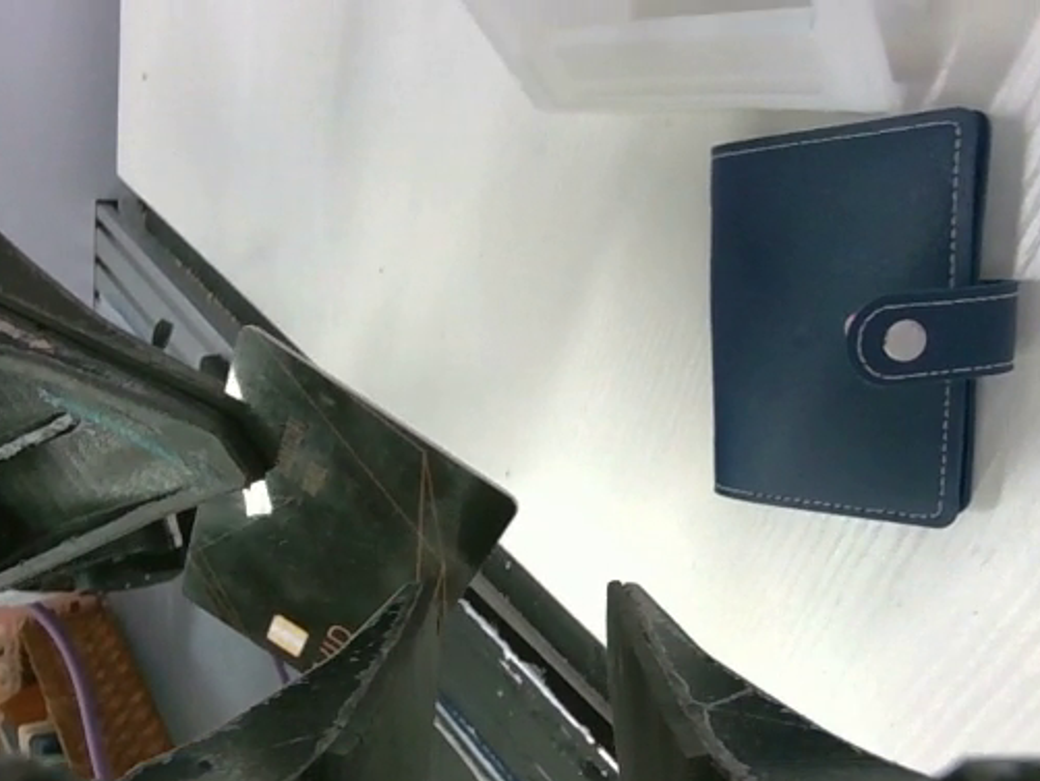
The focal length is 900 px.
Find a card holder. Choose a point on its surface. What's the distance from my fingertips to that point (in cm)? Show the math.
Where the fingertips would meet: at (518, 601), depth ~ 15.0 cm
Card holder: at (858, 322), depth ~ 20.9 cm
Ahead = object depth - fingertip depth = 20.9 - 15.0 = 5.9 cm
Right of the fingertips ~ 7.9 cm
Down from the fingertips ~ -5.8 cm
Total distance = sqrt(ahead**2 + right**2 + down**2) = sqrt(5.9**2 + 7.9**2 + (-5.8)**2) = 11.4 cm
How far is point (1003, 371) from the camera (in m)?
0.215
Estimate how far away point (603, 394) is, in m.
0.332
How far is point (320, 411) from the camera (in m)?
0.151
